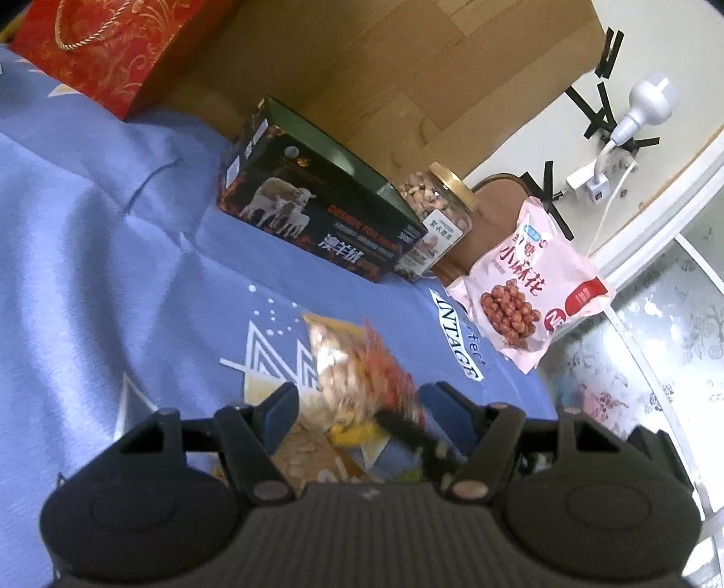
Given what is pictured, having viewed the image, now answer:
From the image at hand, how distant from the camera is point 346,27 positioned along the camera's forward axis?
297 mm

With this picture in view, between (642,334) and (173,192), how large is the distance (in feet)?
2.814

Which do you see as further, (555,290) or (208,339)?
(555,290)

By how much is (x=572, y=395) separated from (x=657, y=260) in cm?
40.3

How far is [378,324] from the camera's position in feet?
1.048

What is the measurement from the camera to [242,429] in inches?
3.22

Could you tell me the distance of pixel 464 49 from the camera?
33.0cm

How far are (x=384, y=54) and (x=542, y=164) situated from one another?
0.330 m

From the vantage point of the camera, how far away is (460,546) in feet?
0.145

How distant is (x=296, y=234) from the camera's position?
0.297 meters

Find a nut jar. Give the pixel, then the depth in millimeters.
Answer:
(434, 212), 409 millimeters

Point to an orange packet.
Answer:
(385, 375)

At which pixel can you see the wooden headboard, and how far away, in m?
(362, 68), 0.342 m

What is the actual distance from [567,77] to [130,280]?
602 millimetres

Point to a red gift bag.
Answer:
[104, 50]

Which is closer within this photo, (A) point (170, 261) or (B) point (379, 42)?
(A) point (170, 261)

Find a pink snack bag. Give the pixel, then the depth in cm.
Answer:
(529, 289), 51.2 cm

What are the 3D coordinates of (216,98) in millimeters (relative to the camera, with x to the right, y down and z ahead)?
(-186, -256, 320)

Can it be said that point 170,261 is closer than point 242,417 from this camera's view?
No

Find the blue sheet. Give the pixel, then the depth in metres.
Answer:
(90, 272), 0.124 metres

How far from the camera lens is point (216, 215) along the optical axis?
0.238 metres

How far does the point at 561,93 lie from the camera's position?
0.390 m

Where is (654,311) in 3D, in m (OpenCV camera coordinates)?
(0.652, 0.005, 0.568)
